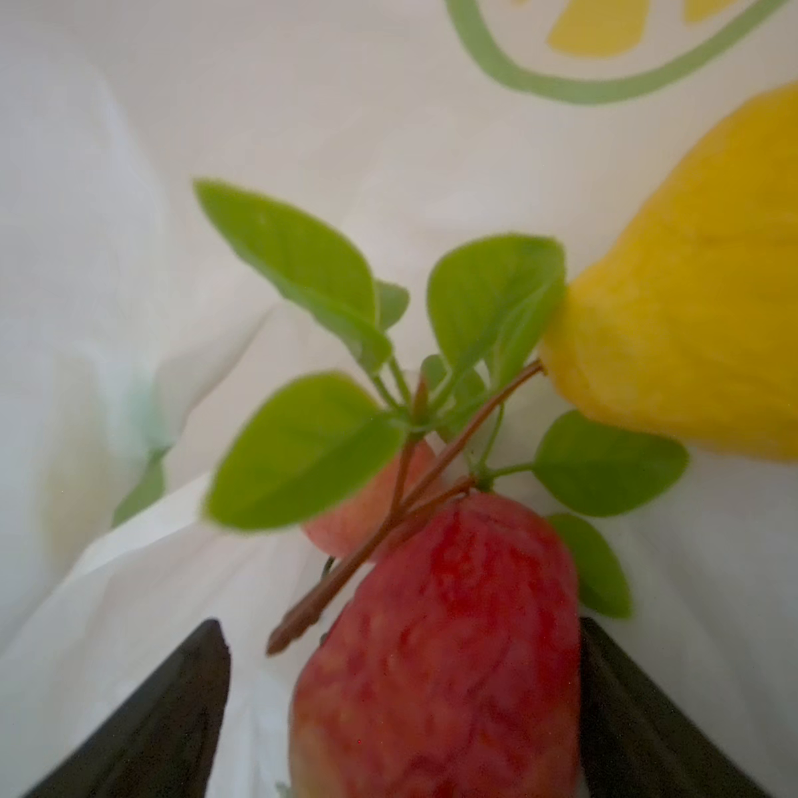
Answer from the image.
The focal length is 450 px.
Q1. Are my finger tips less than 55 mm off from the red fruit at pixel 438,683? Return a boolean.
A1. true

